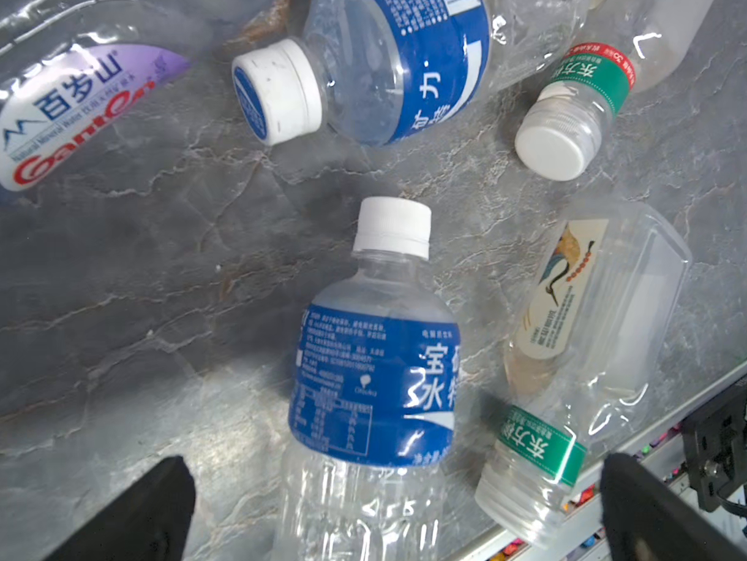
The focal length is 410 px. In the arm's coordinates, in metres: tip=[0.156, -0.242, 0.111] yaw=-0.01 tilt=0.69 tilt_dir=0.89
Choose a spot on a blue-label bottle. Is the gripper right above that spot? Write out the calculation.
Blue-label bottle: pixel (374, 387)
Where the gripper would land: (310, 413)
Error right in the picture ~ 0.017 m
Error up in the picture ~ 0.009 m
Picture right, in the arm's axes = (cos(yaw), sin(yaw)) = (cos(-0.01), sin(-0.01)) = (1.000, -0.010)
Picture up, in the arm's axes = (-sin(yaw), cos(yaw)) = (0.010, 1.000)
Move = error right * picture right + error up * picture up = 0.017 * (1.000, -0.010) + 0.009 * (0.010, 1.000) = (0.017, 0.009) m
Goal = tip + move = (0.156, -0.242) + (0.017, 0.009) = (0.173, -0.233) m
Length of the move = sqrt(0.017**2 + 0.009**2) = 0.019 m
Lined up (within 0.02 m)? 0.019 < 0.02, so yes
